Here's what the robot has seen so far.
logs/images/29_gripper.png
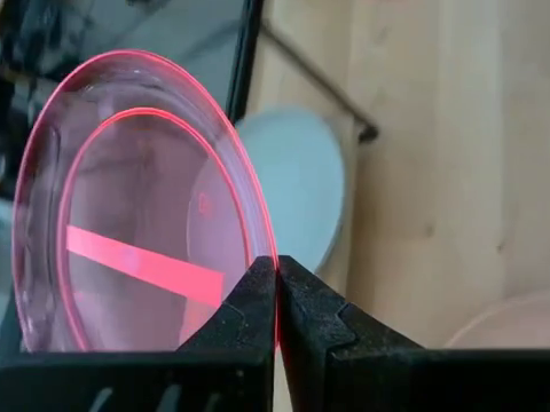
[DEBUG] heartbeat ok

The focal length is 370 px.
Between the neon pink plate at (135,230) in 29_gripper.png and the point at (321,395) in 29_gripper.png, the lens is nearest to the point at (321,395) in 29_gripper.png.
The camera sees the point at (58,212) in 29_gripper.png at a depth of 17.0 centimeters.
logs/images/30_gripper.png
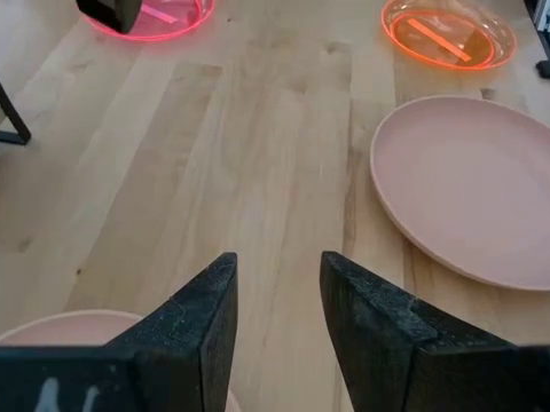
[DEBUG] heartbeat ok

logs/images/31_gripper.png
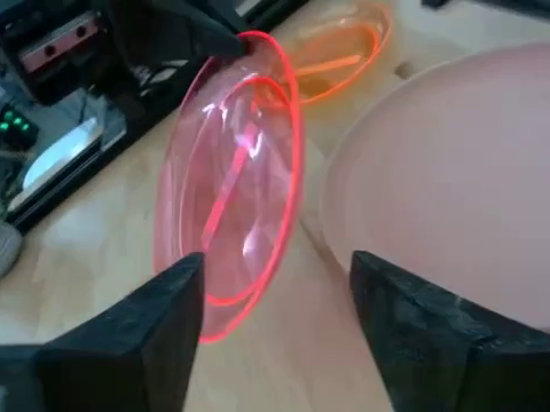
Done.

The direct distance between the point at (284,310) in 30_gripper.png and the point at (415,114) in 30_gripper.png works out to 22.4 centimeters.
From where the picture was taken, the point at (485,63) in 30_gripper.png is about 43.6 centimeters away.
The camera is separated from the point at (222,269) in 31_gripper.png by 16.3 centimeters.
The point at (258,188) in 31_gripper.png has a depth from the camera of 16.1 centimeters.
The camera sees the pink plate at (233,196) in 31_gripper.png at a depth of 17.1 centimeters.
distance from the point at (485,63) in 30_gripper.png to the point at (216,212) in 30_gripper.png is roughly 35.7 centimeters
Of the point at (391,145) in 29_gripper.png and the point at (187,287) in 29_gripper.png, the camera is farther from the point at (391,145) in 29_gripper.png.
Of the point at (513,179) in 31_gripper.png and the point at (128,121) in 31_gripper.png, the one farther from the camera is the point at (128,121) in 31_gripper.png.
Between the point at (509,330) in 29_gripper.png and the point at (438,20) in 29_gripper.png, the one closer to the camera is the point at (509,330) in 29_gripper.png.
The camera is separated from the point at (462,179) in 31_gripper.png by 23.9 centimeters.
